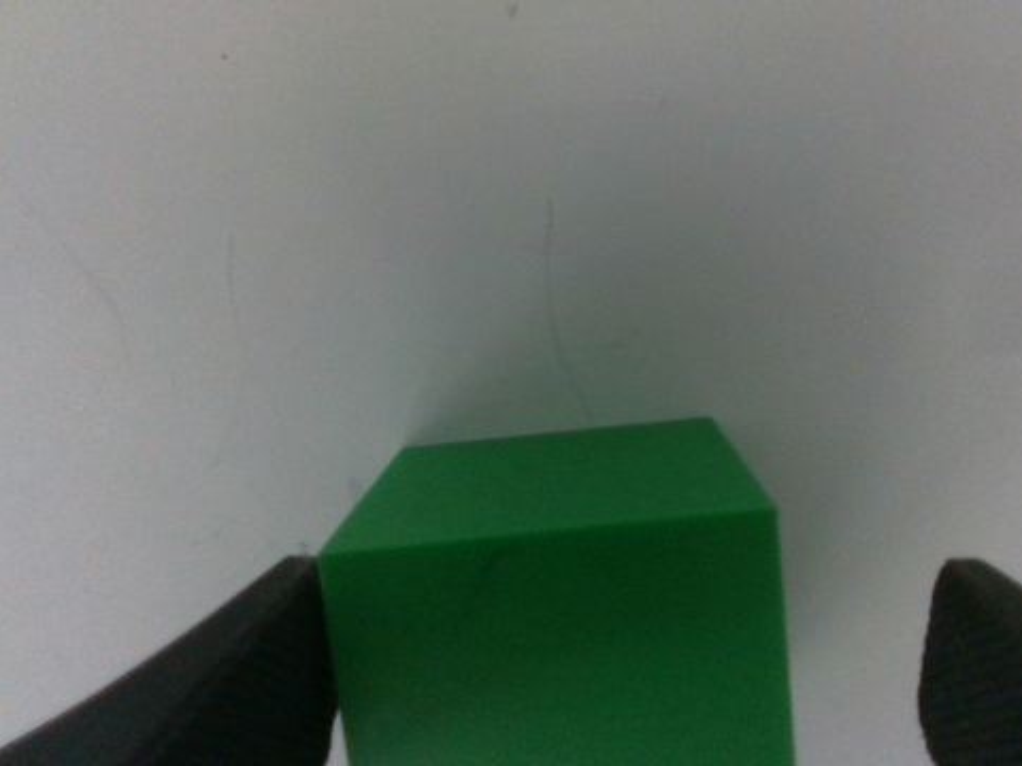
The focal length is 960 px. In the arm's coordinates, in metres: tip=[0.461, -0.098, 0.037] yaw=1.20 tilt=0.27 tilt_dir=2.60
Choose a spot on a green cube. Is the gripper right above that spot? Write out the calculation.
Green cube: pixel (558, 590)
Spot straight below the gripper: (622, 647)
Error right in the picture ≈ -0.008 m
Error up in the picture ≈ 0.013 m
Picture right, in the arm's axes = (cos(yaw), sin(yaw)) = (cos(1.20), sin(1.20)) = (0.362, 0.932)
Picture up, in the arm's axes = (-sin(yaw), cos(yaw)) = (-0.932, 0.362)
Move = error right × picture right + error up × picture up = -0.008 × (0.362, 0.932) + 0.013 × (-0.932, 0.362) = (-0.015, -0.003) m
Target = tip + move = (0.461, -0.098) + (-0.015, -0.003) = (0.446, -0.101) m
Distance to move = √((-0.015)² + (-0.003)²) = 0.015 m
Lined up (within 0.02 m)? 0.015 < 0.02, so yes
